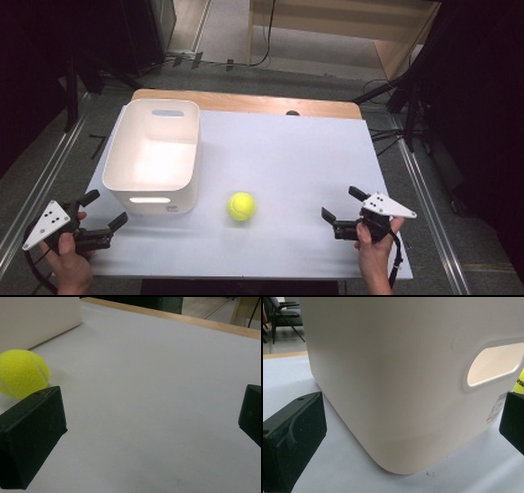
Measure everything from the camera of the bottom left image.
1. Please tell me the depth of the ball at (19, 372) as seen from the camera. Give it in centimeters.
21.9 cm
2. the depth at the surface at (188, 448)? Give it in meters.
0.183 m
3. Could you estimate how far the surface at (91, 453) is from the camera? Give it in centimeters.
18.9 cm
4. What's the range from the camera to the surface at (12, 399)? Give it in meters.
0.263 m
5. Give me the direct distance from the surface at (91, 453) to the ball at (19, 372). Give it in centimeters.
13.2 cm
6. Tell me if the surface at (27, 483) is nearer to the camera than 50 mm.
no
